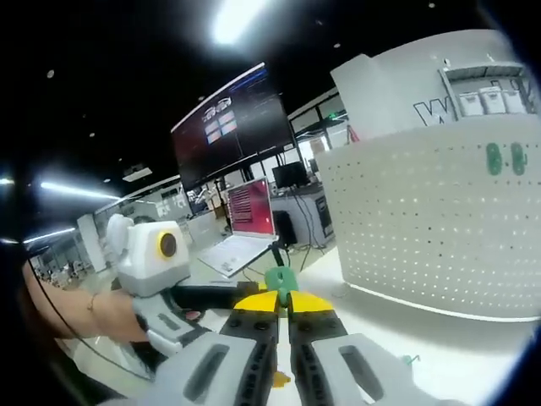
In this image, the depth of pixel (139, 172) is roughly 166.7 inches.
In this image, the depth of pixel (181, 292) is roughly 6.1 inches.
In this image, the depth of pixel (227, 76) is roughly 82.8 inches.
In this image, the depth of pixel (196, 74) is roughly 69.4 inches.
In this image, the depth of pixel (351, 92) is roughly 90.0 inches.
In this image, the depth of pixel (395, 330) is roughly 9.9 inches.
